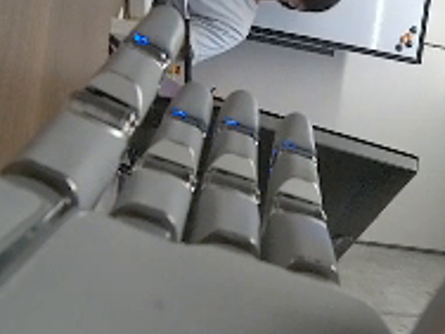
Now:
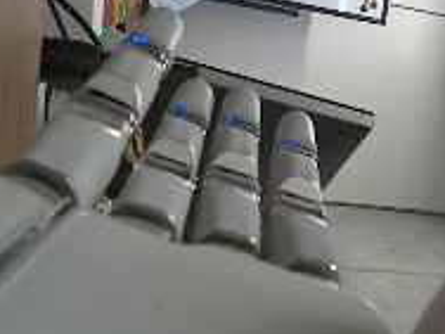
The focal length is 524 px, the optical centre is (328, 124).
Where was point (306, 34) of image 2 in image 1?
[341, 73]
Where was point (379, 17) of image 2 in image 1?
[415, 57]
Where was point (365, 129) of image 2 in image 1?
[407, 172]
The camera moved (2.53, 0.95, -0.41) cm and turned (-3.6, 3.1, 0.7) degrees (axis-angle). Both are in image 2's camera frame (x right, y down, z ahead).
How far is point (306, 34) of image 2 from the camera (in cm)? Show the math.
In image 1: (341, 73)
Lens distortion: small, but non-square pixels can throw off triangulation
Depth ≈ 232.5 cm
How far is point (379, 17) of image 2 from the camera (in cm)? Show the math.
In image 1: (415, 57)
Lens distortion: small, but non-square pixels can throw off triangulation
Depth ≈ 213.0 cm
